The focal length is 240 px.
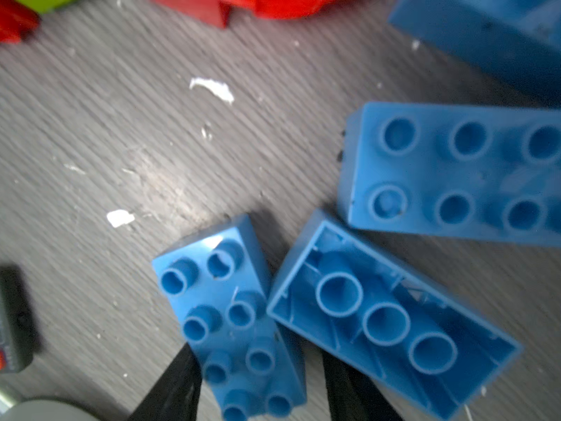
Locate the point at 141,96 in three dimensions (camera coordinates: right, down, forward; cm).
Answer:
(-5.1, -3.9, 8.2)

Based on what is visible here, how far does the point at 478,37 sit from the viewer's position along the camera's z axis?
0.065 m

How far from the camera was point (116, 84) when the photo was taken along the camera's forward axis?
3.23 inches

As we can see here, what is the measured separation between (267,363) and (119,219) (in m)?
0.077

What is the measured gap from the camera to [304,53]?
77mm

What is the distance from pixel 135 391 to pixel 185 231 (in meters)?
0.081

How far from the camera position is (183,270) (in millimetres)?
69

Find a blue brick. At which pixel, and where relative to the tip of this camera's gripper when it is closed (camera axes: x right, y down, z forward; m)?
(230,320), offset (-0.008, -0.020, -0.023)

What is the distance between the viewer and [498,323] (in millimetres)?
92

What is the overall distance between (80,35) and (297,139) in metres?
0.084

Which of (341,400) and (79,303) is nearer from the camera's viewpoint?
(341,400)

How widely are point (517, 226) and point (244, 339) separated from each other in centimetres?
8.1

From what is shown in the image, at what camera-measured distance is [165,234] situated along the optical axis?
3.63 inches

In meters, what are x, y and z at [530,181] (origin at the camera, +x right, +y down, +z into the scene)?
(0.062, -0.007, 0.063)

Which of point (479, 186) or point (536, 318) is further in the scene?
point (536, 318)

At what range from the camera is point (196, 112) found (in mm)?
83

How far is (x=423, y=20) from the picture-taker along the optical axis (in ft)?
0.222

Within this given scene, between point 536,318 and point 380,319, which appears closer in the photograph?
point 380,319
